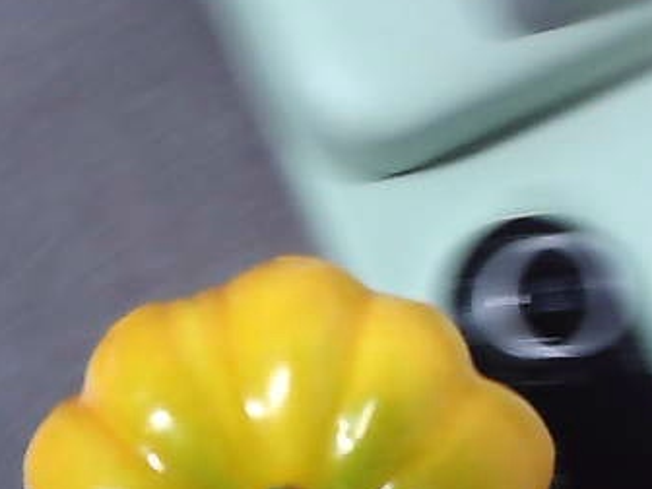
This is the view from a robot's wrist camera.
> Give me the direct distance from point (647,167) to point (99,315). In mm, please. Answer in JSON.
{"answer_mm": 177}
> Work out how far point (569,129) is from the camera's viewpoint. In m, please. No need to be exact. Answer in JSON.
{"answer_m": 0.25}
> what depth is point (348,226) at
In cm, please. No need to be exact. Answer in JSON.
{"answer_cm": 24}
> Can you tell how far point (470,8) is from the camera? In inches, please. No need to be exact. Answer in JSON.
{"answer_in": 9}
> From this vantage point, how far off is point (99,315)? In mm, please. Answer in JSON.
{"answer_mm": 294}
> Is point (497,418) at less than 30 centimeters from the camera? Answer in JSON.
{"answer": true}
